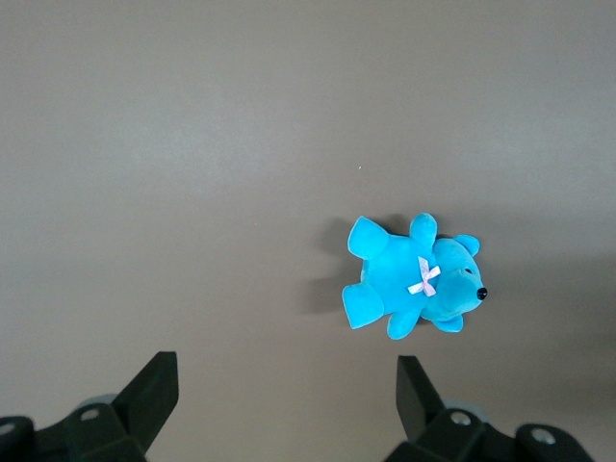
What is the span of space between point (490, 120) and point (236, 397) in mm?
556

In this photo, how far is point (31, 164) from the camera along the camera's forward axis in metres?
0.542

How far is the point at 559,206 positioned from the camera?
1.707 feet

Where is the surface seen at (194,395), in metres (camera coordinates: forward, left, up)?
(0.595, 0.186, -0.255)

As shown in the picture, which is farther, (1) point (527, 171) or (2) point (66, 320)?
(2) point (66, 320)

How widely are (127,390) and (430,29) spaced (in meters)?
0.538

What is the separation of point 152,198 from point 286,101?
238 millimetres

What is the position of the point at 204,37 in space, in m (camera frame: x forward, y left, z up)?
(0.502, 0.144, 0.269)

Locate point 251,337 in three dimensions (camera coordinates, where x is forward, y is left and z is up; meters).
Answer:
(0.573, 0.091, -0.156)

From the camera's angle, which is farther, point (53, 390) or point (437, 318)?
point (53, 390)

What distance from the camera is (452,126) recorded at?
509 millimetres

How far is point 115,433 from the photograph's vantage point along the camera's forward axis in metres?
0.090

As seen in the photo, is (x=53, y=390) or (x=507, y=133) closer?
(x=507, y=133)

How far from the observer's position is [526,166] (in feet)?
1.685

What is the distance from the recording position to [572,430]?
60.6 centimetres

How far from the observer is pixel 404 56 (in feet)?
1.628

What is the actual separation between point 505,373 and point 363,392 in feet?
0.712

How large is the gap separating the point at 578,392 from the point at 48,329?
0.826 metres

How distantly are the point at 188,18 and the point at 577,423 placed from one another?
0.837 meters

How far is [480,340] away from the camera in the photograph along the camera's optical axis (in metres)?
0.555

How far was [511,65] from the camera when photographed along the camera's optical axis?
49.3 centimetres
